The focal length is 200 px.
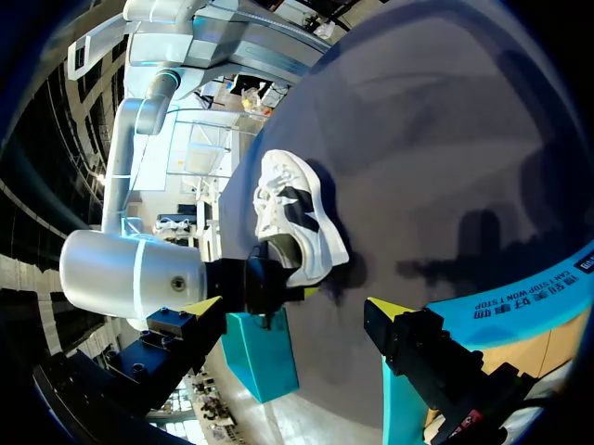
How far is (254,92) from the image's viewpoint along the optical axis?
2115 millimetres

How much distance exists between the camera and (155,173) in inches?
66.46

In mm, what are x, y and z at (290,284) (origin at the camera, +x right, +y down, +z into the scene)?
(-9, 90, 299)

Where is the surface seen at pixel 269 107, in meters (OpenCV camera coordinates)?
(-0.340, -1.577, 2.221)

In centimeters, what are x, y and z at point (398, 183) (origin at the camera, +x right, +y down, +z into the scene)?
(16.4, -7.0, 27.6)

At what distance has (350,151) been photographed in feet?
1.165

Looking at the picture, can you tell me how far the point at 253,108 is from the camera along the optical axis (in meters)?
2.199

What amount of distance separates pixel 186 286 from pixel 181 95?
85.1 centimetres

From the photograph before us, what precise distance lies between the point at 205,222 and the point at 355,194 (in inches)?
154.83

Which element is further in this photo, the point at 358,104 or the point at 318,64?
the point at 318,64

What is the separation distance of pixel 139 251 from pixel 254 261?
0.133 m

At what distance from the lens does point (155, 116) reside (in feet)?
1.374

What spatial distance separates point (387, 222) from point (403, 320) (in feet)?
0.830

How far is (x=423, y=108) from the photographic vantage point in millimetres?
221

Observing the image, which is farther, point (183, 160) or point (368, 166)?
point (183, 160)

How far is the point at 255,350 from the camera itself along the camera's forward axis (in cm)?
44.9

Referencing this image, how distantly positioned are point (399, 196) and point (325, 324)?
31.5 centimetres

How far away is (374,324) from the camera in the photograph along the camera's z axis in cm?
9.3

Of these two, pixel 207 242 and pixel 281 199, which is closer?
pixel 281 199

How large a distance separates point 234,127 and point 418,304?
3780 millimetres

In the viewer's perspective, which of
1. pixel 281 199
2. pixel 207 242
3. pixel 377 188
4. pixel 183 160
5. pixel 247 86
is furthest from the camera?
pixel 183 160

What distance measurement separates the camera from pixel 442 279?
213 millimetres

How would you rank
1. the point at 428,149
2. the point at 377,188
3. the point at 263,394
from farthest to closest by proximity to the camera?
the point at 263,394 → the point at 377,188 → the point at 428,149
